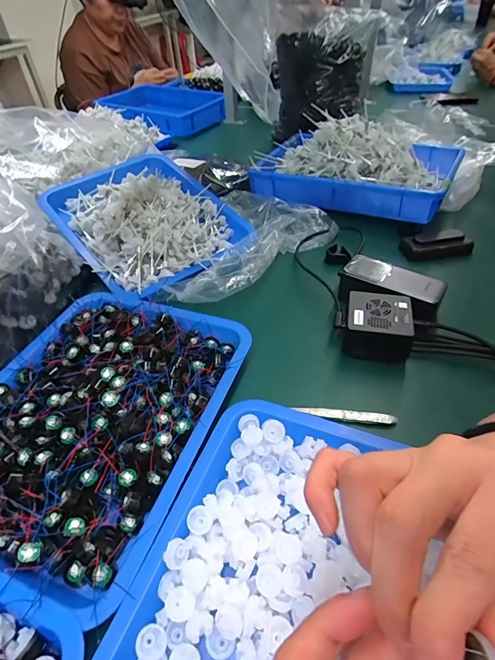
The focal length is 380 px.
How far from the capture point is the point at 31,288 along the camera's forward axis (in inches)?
19.25

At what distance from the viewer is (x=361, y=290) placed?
495 mm

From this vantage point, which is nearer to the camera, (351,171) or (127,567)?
(127,567)

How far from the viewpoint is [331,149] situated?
717mm

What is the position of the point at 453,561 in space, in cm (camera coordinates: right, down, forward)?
(6.7, 7.6, 12.3)

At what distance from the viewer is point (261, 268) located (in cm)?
58.6

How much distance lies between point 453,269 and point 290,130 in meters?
0.604

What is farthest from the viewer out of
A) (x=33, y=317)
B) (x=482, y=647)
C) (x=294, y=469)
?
(x=33, y=317)

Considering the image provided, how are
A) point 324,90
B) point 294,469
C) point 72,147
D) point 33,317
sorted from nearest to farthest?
point 294,469
point 33,317
point 72,147
point 324,90

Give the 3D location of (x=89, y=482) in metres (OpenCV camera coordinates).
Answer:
(-0.142, 0.137, 0.338)

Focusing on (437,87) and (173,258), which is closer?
(173,258)

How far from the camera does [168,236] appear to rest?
0.564m

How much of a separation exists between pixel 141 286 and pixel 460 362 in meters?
0.433

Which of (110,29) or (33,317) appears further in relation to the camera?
(110,29)

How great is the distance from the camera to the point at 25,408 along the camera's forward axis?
0.388m

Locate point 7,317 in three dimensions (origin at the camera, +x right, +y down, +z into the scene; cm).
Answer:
(-29.7, -1.6, 46.5)

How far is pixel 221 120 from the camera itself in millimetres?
1154

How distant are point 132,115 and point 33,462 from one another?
1020mm

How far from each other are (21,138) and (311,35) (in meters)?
0.649

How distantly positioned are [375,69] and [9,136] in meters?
1.339

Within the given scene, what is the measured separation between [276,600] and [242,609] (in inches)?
1.04

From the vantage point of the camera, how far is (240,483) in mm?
352

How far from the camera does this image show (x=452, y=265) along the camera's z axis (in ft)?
1.932
